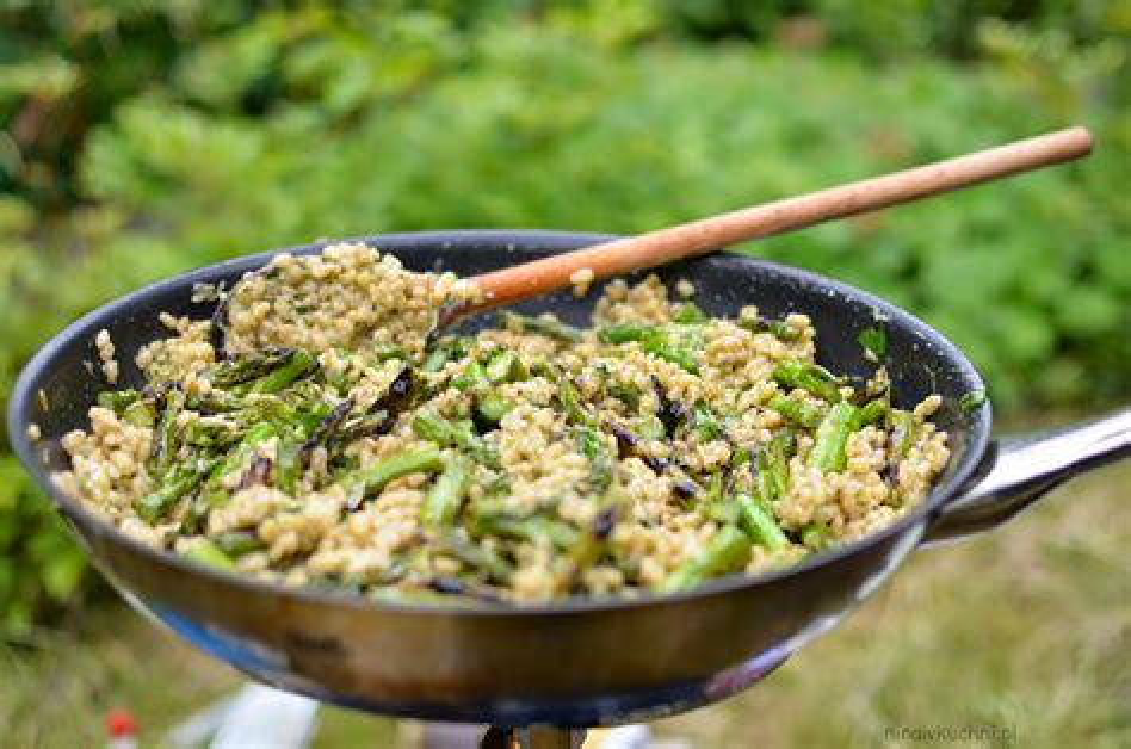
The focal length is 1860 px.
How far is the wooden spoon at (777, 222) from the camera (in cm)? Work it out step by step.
Edge pixels: (471, 294), (1091, 139)
Actual span parallel to the image plane ≈ 23.8 cm
Span in pixels = sqrt((1091 - 471)^2 + (294 - 139)^2) = 639 px
Depth = focal length * actual span / span in pixels = 1860 * 23.8 / 639 = 69.3 cm
